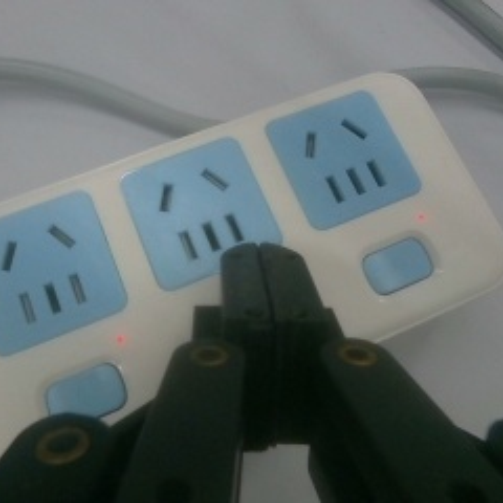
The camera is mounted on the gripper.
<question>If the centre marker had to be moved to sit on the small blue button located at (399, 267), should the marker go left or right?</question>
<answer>right</answer>
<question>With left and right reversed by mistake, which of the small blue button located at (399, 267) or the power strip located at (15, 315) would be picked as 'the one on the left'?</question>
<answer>the small blue button</answer>
